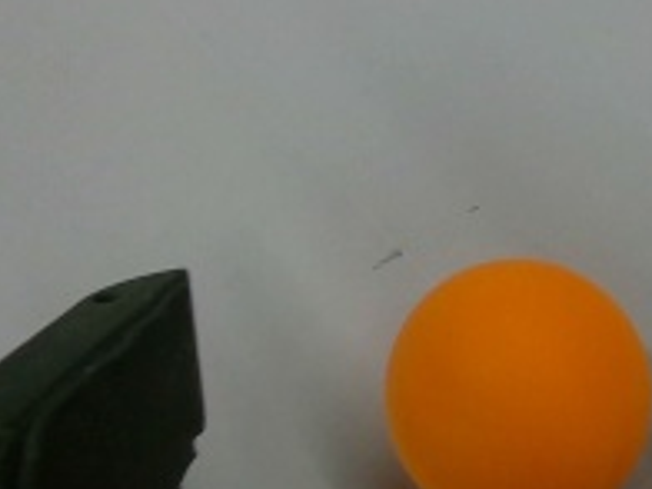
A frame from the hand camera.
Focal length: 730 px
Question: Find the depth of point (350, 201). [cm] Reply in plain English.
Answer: The depth of point (350, 201) is 14.4 centimeters.

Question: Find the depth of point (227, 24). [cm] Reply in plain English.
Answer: The depth of point (227, 24) is 16.5 centimeters.

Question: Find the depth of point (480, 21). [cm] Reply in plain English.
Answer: The depth of point (480, 21) is 15.7 centimeters.

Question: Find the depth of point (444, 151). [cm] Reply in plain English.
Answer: The depth of point (444, 151) is 14.5 centimeters.

